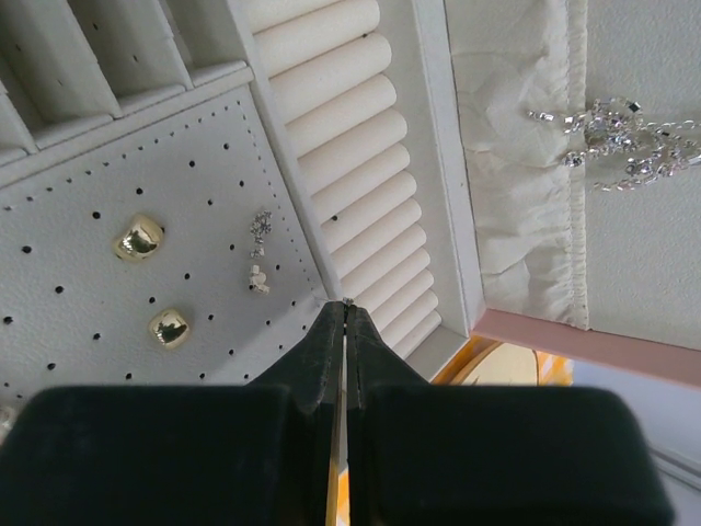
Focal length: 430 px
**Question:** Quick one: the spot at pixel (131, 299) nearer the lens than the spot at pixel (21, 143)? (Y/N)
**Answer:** N

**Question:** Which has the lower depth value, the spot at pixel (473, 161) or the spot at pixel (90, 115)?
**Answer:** The spot at pixel (90, 115)

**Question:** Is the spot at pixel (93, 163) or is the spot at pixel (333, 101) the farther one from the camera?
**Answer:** The spot at pixel (333, 101)

